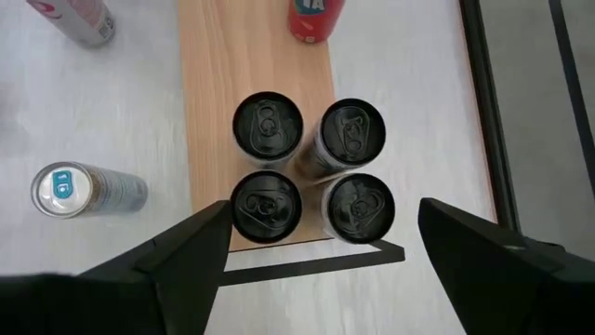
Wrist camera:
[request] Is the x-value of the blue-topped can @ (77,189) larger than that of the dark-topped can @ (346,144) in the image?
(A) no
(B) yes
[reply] A
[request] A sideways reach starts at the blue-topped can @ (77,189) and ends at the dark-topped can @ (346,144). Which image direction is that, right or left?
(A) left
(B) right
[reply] B
